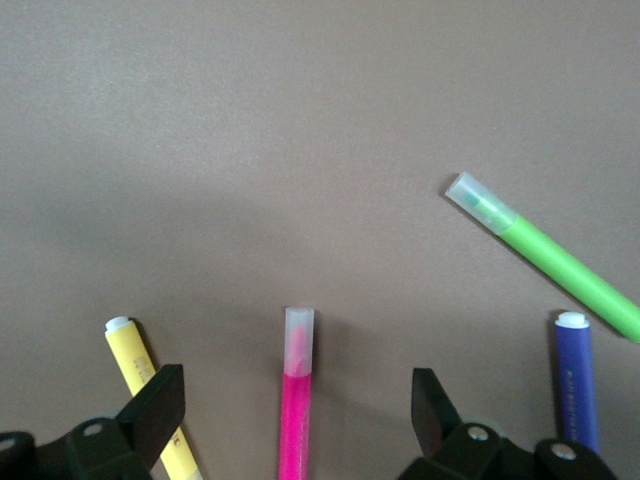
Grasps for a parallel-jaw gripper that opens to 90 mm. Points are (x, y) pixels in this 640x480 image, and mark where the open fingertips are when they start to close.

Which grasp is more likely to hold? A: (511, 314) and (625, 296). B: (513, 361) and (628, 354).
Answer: B

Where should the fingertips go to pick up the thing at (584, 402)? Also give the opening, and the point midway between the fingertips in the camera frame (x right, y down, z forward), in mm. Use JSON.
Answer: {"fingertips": [[536, 378], [607, 372]], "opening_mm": 37, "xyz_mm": [135, 71, 208]}

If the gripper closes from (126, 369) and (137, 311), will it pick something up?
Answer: No

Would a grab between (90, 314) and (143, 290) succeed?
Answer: No

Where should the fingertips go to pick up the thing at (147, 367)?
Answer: [[107, 358], [162, 336]]

